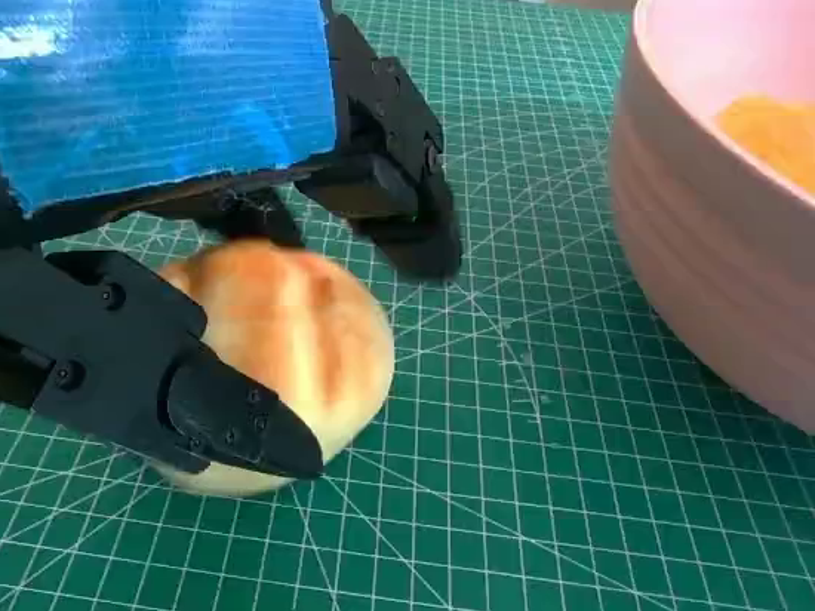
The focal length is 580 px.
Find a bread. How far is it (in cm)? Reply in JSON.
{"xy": [297, 324], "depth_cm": 14.1}
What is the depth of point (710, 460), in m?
0.175
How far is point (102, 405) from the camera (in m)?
0.081
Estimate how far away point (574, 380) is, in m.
0.192
